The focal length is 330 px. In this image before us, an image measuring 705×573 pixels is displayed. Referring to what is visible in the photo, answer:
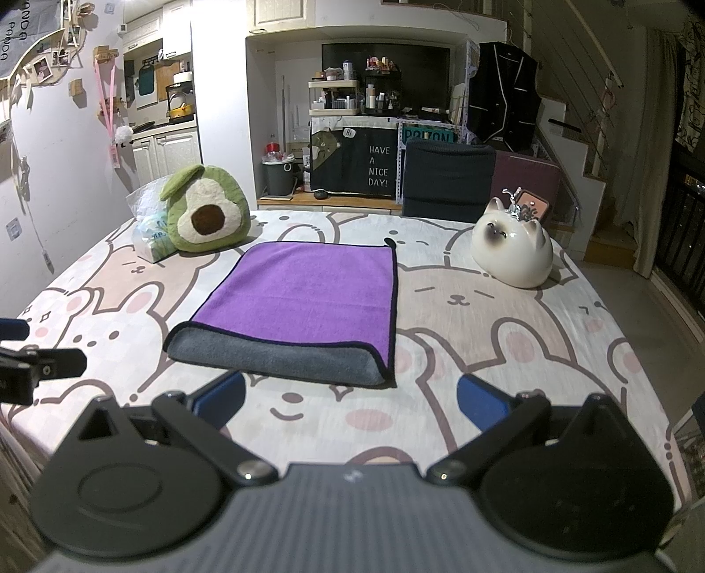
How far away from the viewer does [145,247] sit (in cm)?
58.2

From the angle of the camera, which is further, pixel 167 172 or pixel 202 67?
pixel 167 172

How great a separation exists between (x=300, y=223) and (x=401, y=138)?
1.57m

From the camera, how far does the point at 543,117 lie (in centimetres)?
162.5

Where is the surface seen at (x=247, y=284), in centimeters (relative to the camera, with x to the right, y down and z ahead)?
(-17.3, -2.5, 52.4)

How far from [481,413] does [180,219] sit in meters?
0.64

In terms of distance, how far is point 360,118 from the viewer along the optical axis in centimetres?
197.0

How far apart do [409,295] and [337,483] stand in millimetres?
472

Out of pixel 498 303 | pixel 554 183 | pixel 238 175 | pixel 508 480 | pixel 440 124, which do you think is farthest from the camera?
pixel 238 175

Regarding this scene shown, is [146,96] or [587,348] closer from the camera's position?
[587,348]

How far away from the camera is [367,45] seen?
1.89 meters

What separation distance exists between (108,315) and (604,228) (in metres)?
3.25

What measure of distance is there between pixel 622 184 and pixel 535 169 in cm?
134.4

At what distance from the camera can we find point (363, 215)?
0.77 meters

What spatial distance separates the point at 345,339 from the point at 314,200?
2.05 metres

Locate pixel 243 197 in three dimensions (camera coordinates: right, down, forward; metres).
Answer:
(-0.228, -0.213, 0.634)

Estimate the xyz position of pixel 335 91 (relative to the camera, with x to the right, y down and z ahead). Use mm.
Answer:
(-117, -1438, 1946)

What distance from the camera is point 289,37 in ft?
5.71

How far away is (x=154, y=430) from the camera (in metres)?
0.08

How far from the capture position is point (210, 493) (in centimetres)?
4.6

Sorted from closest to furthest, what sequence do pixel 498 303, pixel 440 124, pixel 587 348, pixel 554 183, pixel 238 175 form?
pixel 587 348 < pixel 498 303 < pixel 554 183 < pixel 440 124 < pixel 238 175

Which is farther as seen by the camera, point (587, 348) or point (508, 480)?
point (587, 348)

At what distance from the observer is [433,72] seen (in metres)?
1.95
